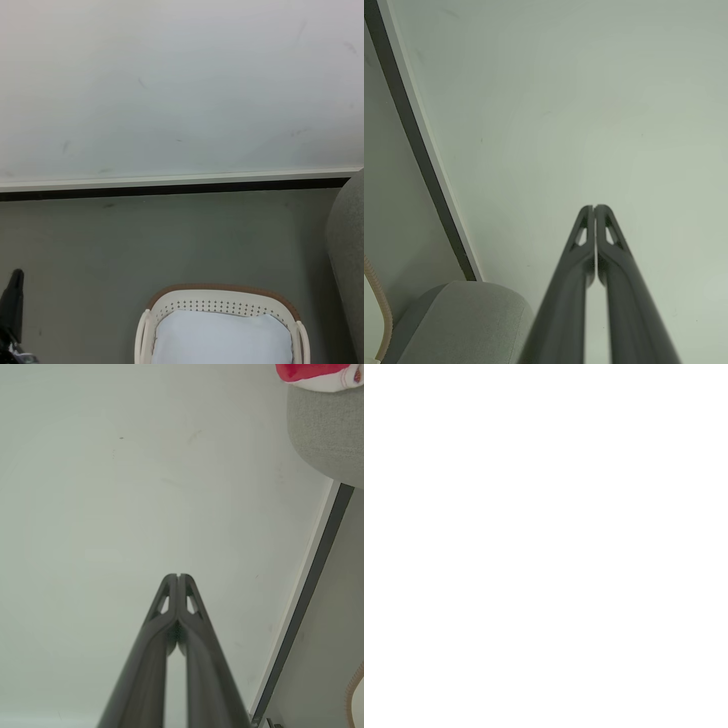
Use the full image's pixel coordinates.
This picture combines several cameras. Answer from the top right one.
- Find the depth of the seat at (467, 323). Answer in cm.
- I'd estimate 59.7 cm.
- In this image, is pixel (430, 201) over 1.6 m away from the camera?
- no
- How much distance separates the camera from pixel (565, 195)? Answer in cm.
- 73.8 cm, roughly.
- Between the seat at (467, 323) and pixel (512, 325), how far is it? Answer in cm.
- Straight line: 10.3 cm.
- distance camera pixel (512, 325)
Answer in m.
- 0.604 m or so.
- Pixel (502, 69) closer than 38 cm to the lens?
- no
